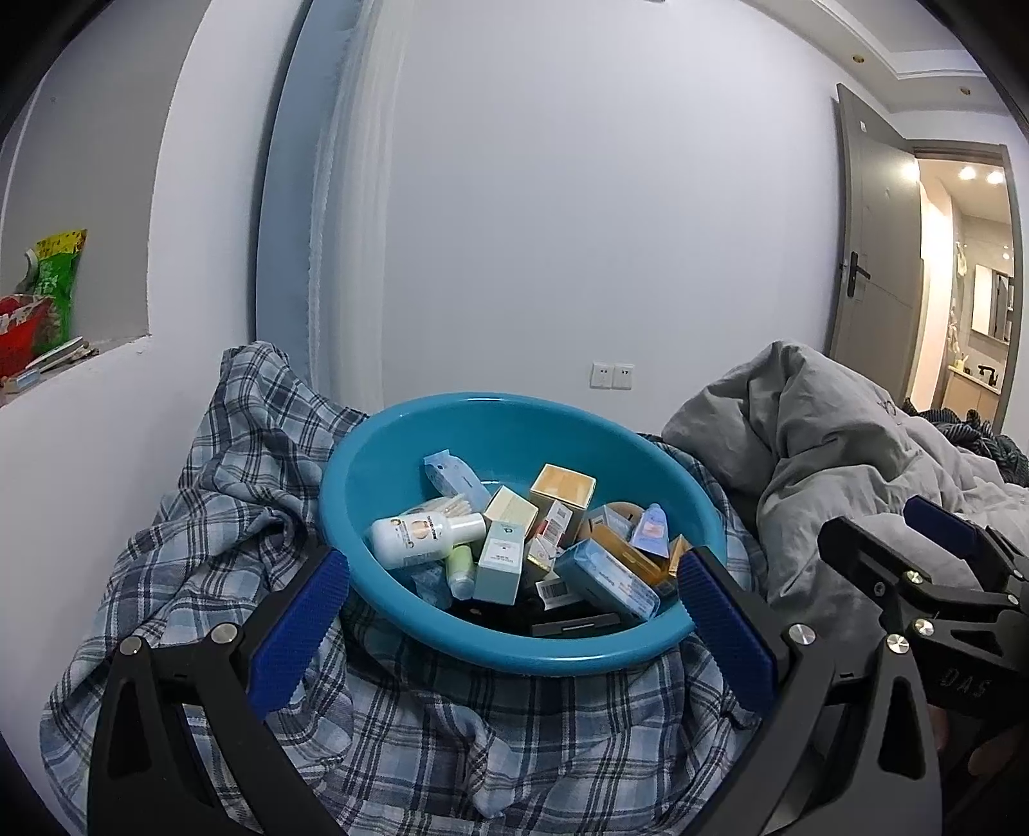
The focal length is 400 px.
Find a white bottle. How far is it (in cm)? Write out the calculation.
Pixel: (425, 531)
Edge pixels: (423, 512), (433, 561)
Size in pixels = √((433 - 423)² + (561 - 512)²) = 50 px
Real size ≈ 3.8 cm
Depth = focal length × real size / size in pixels = 400 × 3.8 / 50 = 30.4 cm
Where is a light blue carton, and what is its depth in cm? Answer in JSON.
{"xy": [605, 576], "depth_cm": 25.2}
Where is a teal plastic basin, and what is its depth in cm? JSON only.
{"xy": [386, 444], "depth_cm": 37.2}
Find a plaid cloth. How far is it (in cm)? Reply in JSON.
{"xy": [213, 547], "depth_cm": 20.4}
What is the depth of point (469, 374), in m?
1.382
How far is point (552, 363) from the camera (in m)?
1.404
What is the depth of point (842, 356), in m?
1.364
